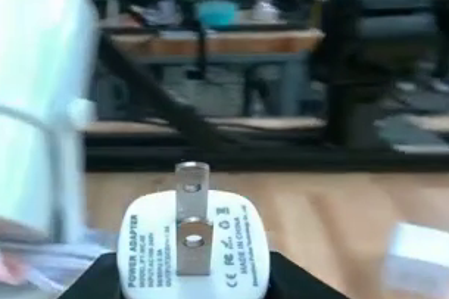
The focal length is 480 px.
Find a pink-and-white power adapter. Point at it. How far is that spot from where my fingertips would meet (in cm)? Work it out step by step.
Where the fingertips would meet: at (202, 279), depth ≈ 10.9 cm
Pink-and-white power adapter: at (193, 279), depth ≈ 9.3 cm
Forward = object depth - fingertip depth = 9.3 - 10.9 = -1.6 cm
Right of the fingertips ≈ -0.3 cm
Down from the fingertips ≈ -0.3 cm
Distance = sqrt(forward^2 + right^2 + down^2) = sqrt((-1.6)^2 + (-0.3)^2 + (-0.3)^2) = 1.7 cm
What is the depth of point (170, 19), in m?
1.532
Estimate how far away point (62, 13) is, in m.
0.276
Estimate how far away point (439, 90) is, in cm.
354.6
